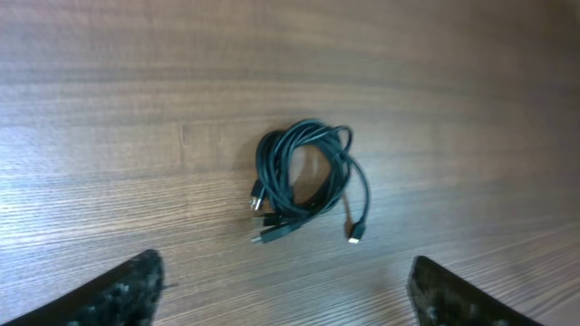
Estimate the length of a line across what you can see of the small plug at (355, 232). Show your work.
Actual span ≈ 2.8 cm
Opposite edges: (351, 242), (361, 222)
Span in pixels = √((361 - 351)² + (242 - 222)²) = 22 px
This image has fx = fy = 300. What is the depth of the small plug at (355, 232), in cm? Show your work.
Depth = focal length · actual span / span in pixels = 300 · 2.8 / 22 = 38.2 cm
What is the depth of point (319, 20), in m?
0.385
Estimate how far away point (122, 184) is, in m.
0.272
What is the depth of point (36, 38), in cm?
25.5
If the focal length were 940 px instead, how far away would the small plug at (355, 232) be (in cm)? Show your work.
Depth = focal length · actual span / span in pixels = 940 · 2.8 / 22 = 119.6 cm
